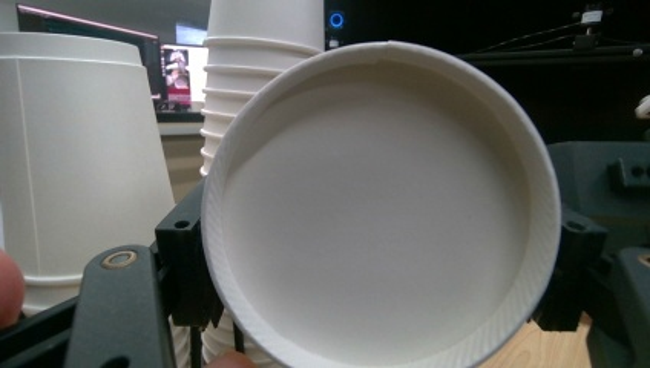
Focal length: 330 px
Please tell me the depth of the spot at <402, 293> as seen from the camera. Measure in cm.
The camera is 8.0 centimetres from the spot at <402, 293>.
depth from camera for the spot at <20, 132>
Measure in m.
About 0.143 metres from the camera.
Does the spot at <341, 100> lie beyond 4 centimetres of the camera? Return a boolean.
true
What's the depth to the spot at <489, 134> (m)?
Depth: 0.078 metres.
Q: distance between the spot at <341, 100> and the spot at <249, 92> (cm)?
About 14.2 centimetres, straight-line.
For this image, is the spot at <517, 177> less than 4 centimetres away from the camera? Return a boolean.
false
